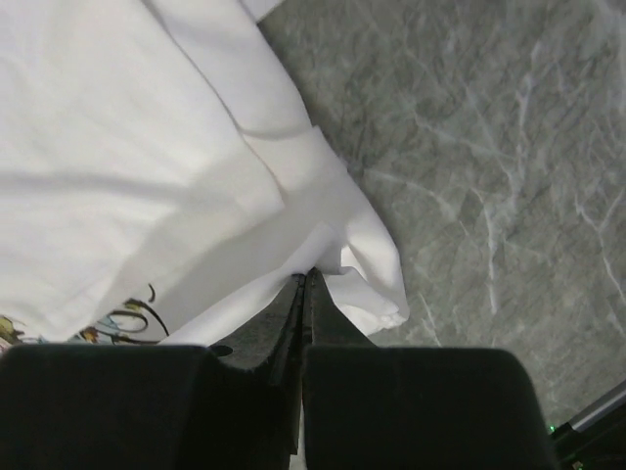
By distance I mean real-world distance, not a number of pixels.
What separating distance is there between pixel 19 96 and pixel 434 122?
0.705 feet

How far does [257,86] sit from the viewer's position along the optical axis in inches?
7.68

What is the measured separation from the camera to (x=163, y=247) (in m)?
0.232

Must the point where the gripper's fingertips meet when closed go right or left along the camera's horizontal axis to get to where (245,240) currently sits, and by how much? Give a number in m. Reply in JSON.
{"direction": "left", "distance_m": 0.040}

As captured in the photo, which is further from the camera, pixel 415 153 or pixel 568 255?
pixel 568 255

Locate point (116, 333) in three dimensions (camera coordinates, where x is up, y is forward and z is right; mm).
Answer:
(-68, 258, -138)

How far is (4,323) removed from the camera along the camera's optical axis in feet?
0.823

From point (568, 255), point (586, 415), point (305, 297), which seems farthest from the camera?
point (586, 415)

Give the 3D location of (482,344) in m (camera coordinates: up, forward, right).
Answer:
(-0.081, 0.278, 0.118)

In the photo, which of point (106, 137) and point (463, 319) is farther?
point (463, 319)

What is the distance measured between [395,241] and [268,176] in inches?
3.44

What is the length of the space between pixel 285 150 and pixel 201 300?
0.374 feet

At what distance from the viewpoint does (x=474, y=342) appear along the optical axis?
0.277m

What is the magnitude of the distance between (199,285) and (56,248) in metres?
0.086

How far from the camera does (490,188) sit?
0.742ft

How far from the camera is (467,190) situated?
226 mm

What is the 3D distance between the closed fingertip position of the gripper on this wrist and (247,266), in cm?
9.7

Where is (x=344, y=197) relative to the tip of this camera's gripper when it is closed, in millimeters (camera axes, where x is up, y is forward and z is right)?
(38, 66, 19)

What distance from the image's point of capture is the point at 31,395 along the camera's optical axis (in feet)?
0.104

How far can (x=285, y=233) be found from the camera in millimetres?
227

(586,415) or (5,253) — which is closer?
(5,253)

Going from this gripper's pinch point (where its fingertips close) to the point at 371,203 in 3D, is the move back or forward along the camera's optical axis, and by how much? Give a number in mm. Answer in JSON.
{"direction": "forward", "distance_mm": 77}

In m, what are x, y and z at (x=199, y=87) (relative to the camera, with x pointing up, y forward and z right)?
(0.074, 0.194, -0.062)

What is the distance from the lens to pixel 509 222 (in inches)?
9.31

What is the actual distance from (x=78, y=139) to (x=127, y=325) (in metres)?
0.124

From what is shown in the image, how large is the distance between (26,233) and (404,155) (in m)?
0.224

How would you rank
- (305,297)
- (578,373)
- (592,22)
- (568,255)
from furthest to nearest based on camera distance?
(578,373)
(568,255)
(592,22)
(305,297)
